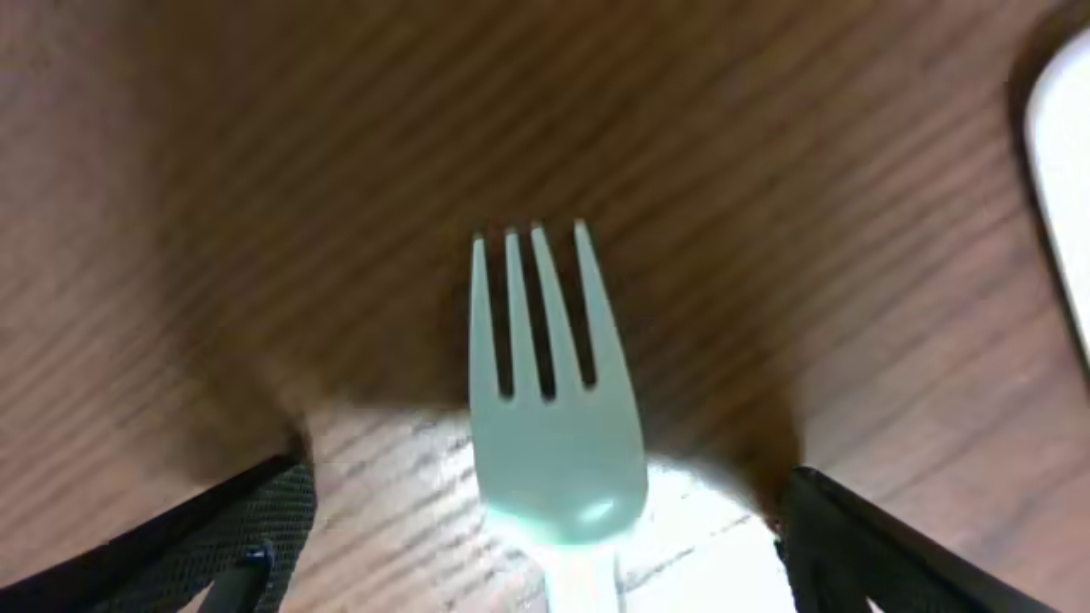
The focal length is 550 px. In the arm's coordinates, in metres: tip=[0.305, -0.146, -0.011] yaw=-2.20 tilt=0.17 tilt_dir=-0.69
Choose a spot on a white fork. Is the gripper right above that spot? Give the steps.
White fork: at (557, 448)
Spot straight below the gripper: (538, 506)
Offset right in the picture: about 0.002 m
Offset up in the picture: about 0.015 m
Picture right, in the arm's axes = (cos(yaw), sin(yaw)) = (cos(-2.20), sin(-2.20)) = (-0.589, -0.808)
Picture up, in the arm's axes = (-sin(yaw), cos(yaw)) = (0.808, -0.589)
Move = offset right * picture right + offset up * picture up = 0.002 * (-0.589, -0.808) + 0.015 * (0.808, -0.589) = (0.011, -0.010) m
Target = tip + move = (0.305, -0.146) + (0.011, -0.010) = (0.316, -0.156) m
Length of the move = sqrt(0.011^2 + (-0.010)^2) = 0.015 m
Lined up (within 0.02 m)? 0.015 < 0.02, so yes
